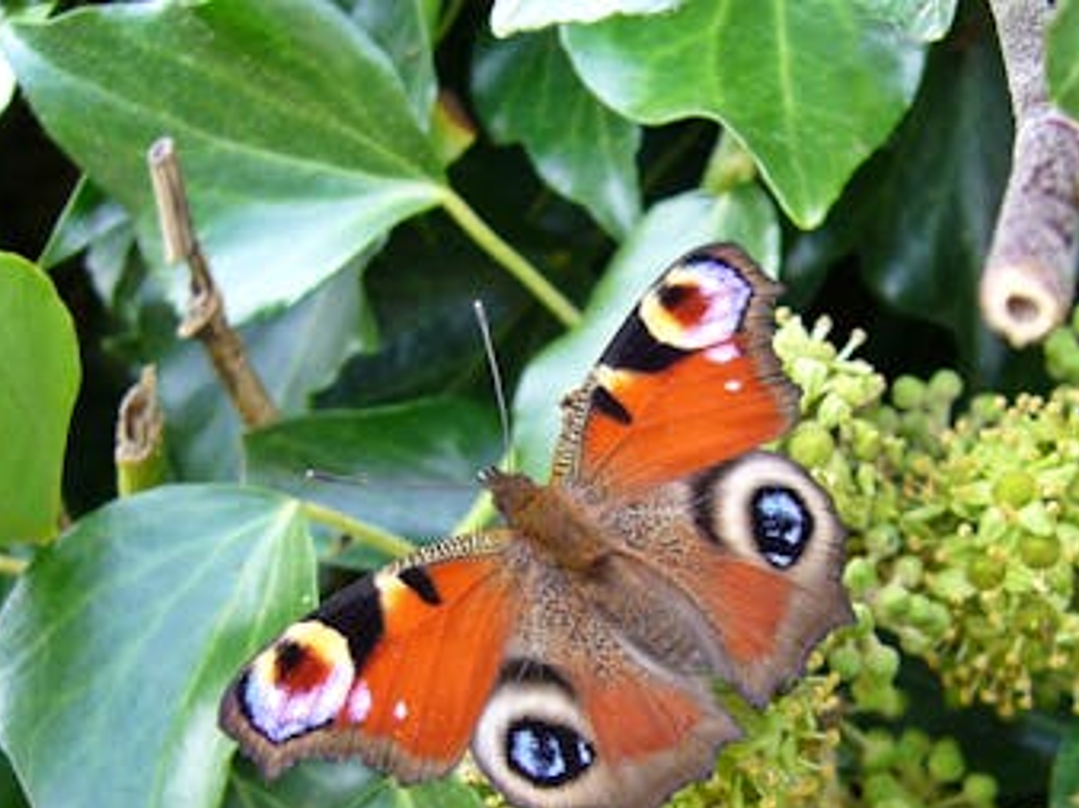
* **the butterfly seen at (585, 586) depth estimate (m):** 0.274
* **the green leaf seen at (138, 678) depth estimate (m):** 0.284
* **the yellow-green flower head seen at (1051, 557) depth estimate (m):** 0.270
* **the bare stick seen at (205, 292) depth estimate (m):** 0.291
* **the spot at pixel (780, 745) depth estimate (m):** 0.265
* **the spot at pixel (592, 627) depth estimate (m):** 0.272
